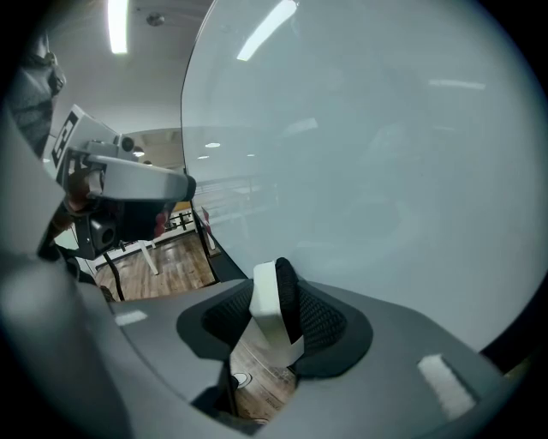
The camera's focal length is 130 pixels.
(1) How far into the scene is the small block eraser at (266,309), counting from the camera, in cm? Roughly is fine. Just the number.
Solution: 8
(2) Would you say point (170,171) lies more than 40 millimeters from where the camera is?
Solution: yes
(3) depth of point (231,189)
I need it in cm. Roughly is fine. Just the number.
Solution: 21
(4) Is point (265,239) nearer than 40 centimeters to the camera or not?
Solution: yes
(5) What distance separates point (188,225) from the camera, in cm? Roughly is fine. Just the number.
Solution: 257
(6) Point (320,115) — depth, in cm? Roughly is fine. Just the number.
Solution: 7
